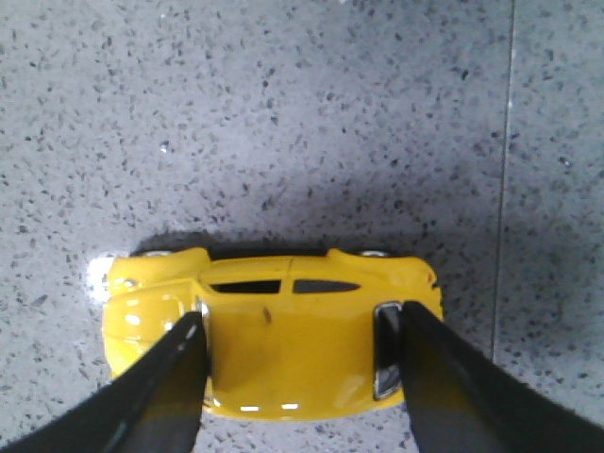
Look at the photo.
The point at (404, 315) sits 109mm from the camera.
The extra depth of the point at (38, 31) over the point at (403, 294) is 26mm.
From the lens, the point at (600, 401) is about 158mm away.
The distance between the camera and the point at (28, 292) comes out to 160mm.
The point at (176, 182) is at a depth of 154mm.
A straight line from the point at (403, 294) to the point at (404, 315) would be 16mm long.
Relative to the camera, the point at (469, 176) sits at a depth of 151mm.
